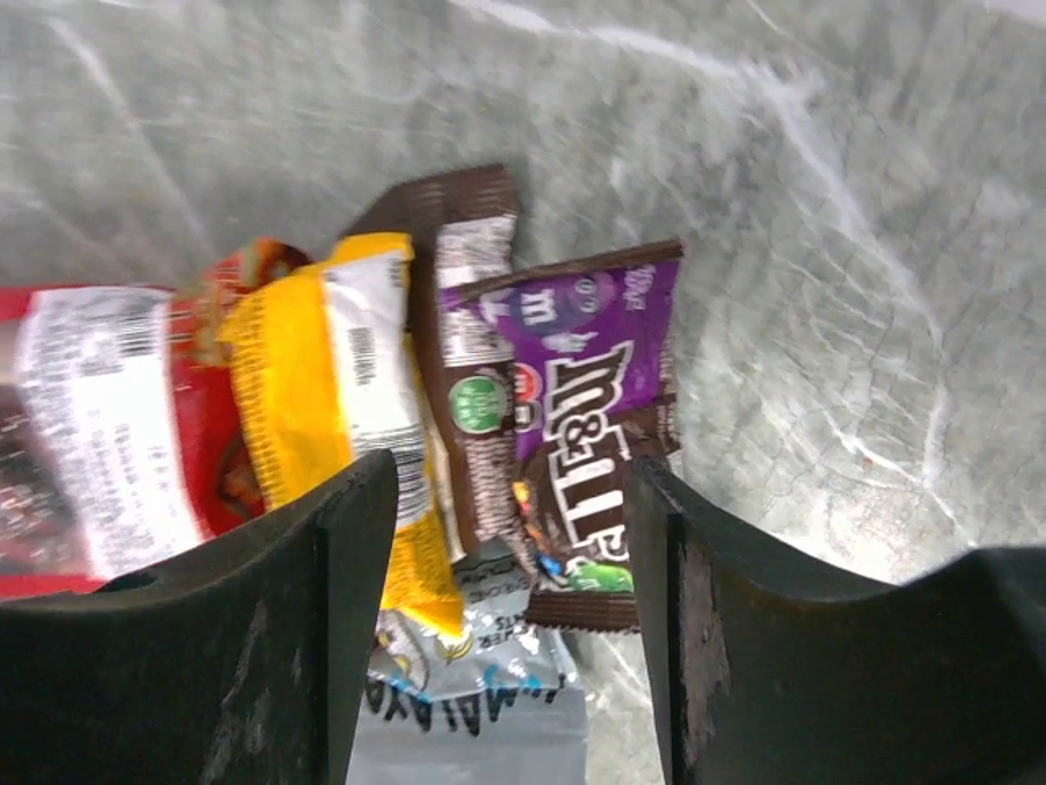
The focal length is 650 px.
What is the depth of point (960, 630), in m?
0.038
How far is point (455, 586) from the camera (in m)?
0.206
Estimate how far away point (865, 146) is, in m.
0.159
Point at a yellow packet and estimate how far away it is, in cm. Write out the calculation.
Pixel: (324, 368)
Edge pixels: (252, 457), (424, 433)
Span in the image = √((424 - 252)² + (457 - 433)²) = 174 px
Physical span ≈ 4.7 cm
Distance from the camera = focal length · physical span / span in the image = 650 · 4.7 / 174 = 17.6 cm
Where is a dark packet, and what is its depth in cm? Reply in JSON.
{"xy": [585, 322], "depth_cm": 15.7}
